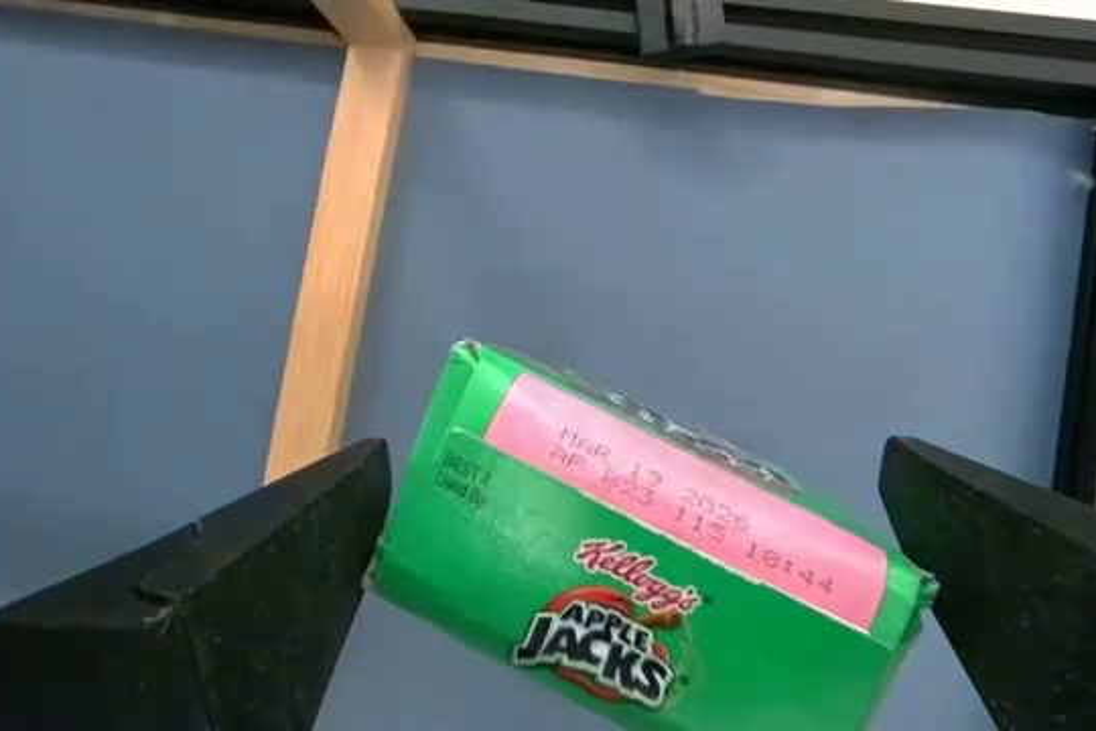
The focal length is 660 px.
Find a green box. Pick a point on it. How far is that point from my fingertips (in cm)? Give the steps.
Where the fingertips would meet: at (652, 474), depth ≈ 10.9 cm
Green box: at (601, 545), depth ≈ 8.3 cm
Forward = object depth - fingertip depth = 8.3 - 10.9 = -2.6 cm
Right of the fingertips ≈ -0.9 cm
Down from the fingertips ≈ 0.5 cm
Total distance = sqrt(forward^2 + right^2 + down^2) = sqrt((-2.6)^2 + (-0.9)^2 + 0.5^2) = 2.8 cm
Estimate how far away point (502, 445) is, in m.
0.085
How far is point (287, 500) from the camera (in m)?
0.080
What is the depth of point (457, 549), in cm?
8.5
